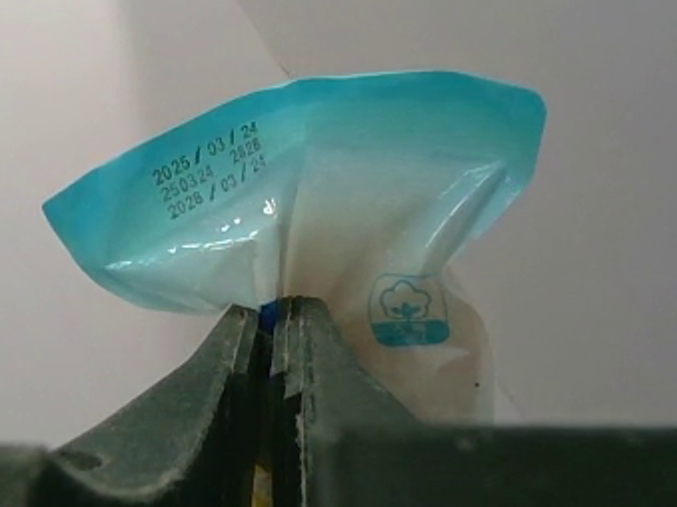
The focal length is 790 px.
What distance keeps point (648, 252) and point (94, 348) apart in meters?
0.423

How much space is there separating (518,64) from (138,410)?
19.79 inches

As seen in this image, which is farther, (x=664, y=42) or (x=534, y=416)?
(x=534, y=416)

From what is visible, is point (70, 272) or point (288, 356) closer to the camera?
point (288, 356)

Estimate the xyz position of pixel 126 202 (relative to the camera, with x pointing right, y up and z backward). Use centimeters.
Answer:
(-3.4, 0.8, -12.7)

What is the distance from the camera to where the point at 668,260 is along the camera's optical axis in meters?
0.526

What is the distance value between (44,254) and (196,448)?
1.975 ft

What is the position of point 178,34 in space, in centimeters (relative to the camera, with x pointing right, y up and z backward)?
(-14.9, 20.4, -72.1)

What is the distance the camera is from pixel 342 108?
13.1 centimetres

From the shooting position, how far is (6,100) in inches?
25.54

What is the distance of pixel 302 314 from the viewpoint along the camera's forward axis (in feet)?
0.426

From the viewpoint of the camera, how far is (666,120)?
1.564ft

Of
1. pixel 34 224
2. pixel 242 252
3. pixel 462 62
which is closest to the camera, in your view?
pixel 242 252

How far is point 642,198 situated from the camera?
20.45 inches

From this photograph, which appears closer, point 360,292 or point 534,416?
point 360,292

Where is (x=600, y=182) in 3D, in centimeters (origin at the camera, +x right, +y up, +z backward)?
(17.8, 4.9, -54.0)

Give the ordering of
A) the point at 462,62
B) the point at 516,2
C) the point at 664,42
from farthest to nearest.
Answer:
the point at 462,62 > the point at 516,2 > the point at 664,42

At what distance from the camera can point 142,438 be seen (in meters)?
0.080

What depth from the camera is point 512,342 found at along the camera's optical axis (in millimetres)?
706

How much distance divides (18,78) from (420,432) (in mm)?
697

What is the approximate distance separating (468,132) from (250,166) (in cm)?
3.8

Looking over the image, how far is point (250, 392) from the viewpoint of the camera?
0.111 metres

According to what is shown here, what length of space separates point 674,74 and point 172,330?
1.389 feet
